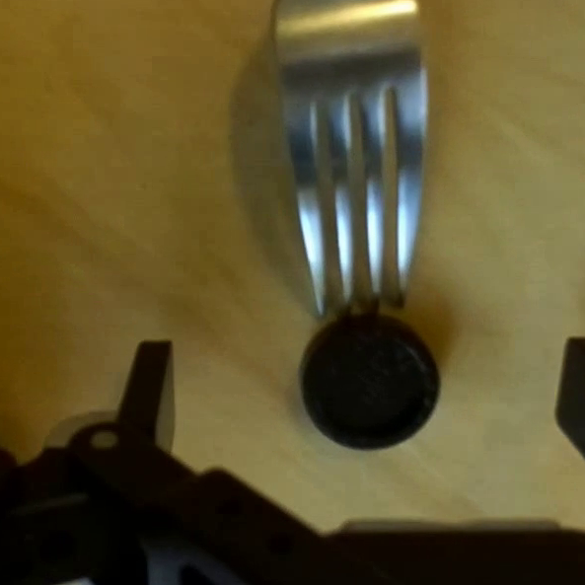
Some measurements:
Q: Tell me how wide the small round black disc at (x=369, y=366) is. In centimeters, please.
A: 3.0
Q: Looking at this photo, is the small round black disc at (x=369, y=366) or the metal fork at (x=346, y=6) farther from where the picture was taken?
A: small round black disc
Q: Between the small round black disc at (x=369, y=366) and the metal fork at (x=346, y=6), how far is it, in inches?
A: 3.0
